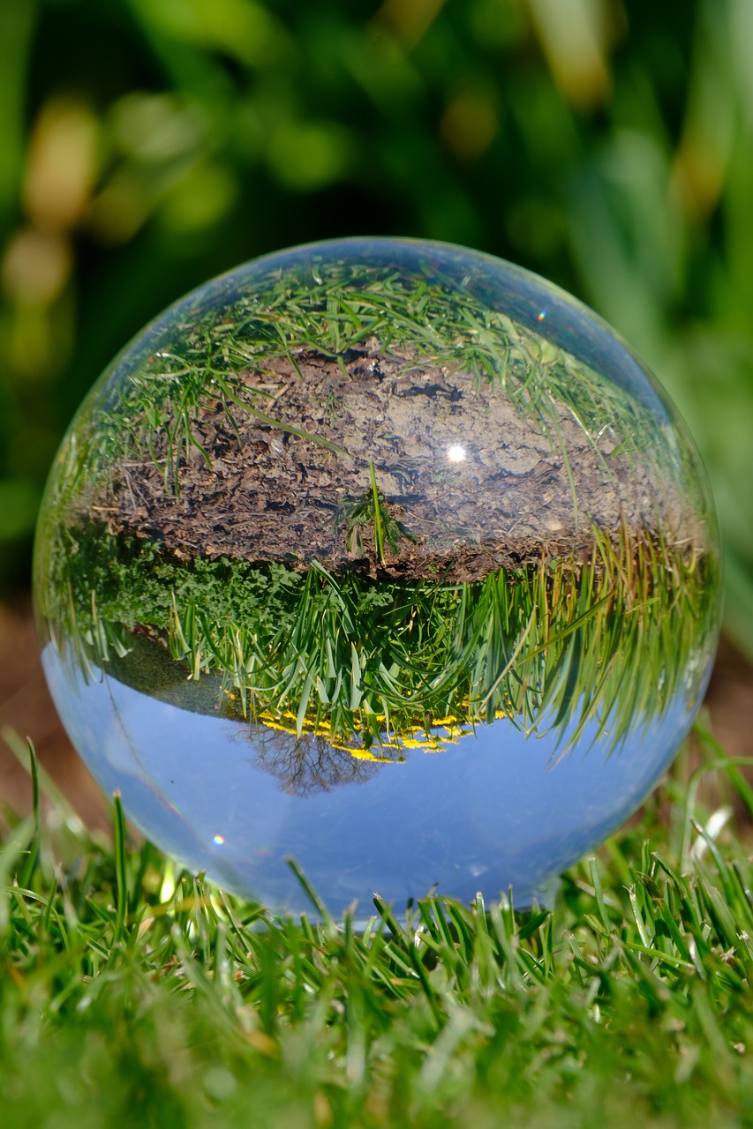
The real-world width of the crystal ball at 380,577 is close to 8.0cm.
